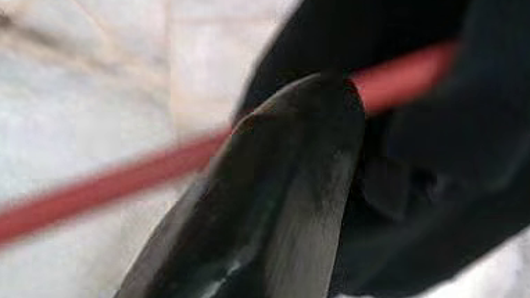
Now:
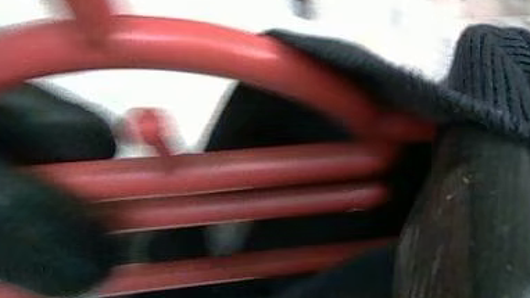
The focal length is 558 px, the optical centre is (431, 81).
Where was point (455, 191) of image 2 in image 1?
on the gripper
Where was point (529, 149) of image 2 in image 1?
on the gripper
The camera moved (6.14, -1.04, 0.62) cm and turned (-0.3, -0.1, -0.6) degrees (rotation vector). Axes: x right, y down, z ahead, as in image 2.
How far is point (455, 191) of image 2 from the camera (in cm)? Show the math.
Match in image 1: it moves with the camera, so can't triangulate
Depth by eye ≈ 6.0 cm
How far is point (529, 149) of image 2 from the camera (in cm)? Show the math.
Match in image 1: it moves with the camera, so can't triangulate
Depth by eye ≈ 6.6 cm
